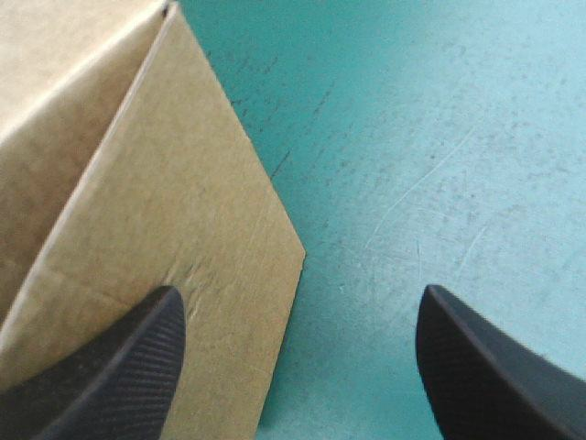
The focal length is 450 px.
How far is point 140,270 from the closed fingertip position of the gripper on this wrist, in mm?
43

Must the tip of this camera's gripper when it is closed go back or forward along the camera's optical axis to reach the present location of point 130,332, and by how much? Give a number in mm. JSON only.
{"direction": "back", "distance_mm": 29}

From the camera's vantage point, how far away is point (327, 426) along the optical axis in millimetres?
237

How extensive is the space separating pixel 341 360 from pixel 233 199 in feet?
0.44

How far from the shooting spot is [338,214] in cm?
27.0

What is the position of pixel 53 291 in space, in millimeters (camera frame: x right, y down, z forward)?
(-45, 18, 87)

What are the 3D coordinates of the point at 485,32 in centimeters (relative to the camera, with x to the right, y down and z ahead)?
(12.0, -10.3, 28.2)

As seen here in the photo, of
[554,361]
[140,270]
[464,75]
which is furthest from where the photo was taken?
[464,75]

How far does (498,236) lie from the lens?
24.5 centimetres

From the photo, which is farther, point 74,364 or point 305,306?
point 305,306

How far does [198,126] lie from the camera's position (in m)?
0.12

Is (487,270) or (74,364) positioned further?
(487,270)

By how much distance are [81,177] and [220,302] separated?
84 mm

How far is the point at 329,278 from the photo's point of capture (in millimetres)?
260

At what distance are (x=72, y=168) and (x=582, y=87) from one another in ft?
0.90

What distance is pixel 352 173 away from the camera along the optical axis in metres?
0.28

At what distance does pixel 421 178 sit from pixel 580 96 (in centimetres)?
9.8

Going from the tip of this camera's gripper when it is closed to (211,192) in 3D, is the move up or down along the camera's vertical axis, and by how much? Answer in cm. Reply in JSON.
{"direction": "up", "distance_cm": 3.4}

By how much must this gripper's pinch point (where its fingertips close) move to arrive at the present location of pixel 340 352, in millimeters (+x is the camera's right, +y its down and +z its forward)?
(25, 51, 124)

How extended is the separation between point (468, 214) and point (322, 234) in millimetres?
82

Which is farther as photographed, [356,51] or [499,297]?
[356,51]

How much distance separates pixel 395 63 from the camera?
291 mm

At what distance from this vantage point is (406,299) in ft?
0.81

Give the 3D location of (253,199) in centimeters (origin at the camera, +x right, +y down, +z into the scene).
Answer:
(-1.5, 0.0, 17.2)

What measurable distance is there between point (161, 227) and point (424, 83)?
217 millimetres

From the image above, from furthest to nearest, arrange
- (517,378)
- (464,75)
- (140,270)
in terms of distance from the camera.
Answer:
(464,75) > (140,270) > (517,378)

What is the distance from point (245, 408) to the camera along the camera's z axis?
0.718 feet
